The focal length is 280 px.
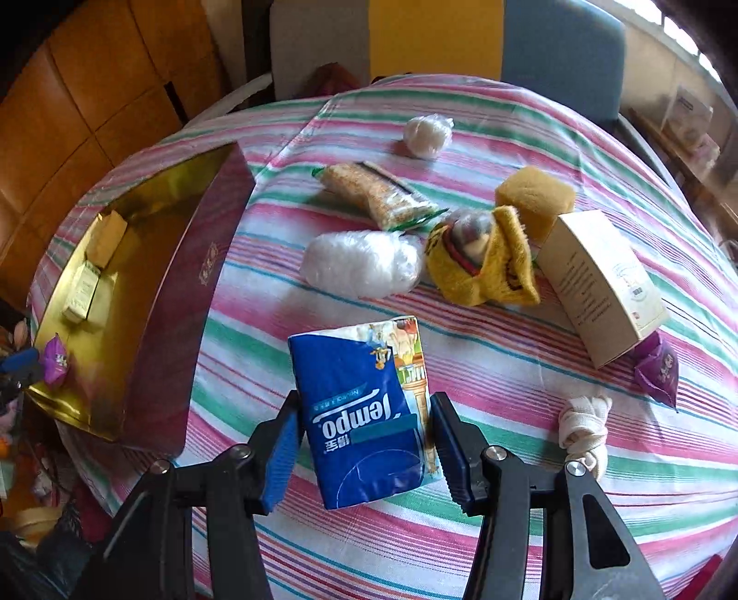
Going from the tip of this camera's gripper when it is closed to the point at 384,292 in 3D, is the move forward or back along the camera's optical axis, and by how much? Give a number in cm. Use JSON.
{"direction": "forward", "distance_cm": 4.8}

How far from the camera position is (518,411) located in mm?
149

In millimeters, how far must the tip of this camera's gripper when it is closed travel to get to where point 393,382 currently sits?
28

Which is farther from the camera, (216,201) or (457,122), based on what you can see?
(457,122)

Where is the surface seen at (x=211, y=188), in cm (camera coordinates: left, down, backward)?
(12.4, -10.9, -18.6)

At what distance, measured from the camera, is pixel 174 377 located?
0.155 m

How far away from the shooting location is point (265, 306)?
0.199 metres

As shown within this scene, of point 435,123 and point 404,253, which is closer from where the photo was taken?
point 404,253

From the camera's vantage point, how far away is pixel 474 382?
16.1cm

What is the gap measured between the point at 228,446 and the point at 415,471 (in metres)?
0.123

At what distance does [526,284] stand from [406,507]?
0.141 metres

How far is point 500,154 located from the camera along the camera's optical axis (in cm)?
25.5

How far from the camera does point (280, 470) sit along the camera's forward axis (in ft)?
0.266

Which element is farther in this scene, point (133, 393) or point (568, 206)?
point (568, 206)

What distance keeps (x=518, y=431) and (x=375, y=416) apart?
3.92 inches

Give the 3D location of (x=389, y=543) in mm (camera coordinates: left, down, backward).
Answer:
(-13, 121, -124)

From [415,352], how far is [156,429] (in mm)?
158

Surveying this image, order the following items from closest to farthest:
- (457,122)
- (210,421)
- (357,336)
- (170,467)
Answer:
(170,467)
(357,336)
(210,421)
(457,122)

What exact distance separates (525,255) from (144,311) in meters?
0.313

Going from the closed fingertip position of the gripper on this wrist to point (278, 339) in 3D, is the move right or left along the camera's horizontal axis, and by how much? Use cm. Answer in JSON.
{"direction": "left", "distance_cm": 6.0}

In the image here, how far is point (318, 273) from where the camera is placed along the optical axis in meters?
0.178

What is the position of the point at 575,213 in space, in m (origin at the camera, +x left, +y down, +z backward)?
(-0.147, -0.078, -0.151)

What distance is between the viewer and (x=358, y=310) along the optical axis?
7.48 inches

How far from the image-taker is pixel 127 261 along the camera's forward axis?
256 millimetres

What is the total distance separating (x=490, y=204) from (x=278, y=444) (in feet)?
0.805

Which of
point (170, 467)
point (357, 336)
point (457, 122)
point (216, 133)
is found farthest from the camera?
point (216, 133)

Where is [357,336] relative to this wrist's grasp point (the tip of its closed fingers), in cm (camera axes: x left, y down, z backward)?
(0.5, -3.2, 2.0)
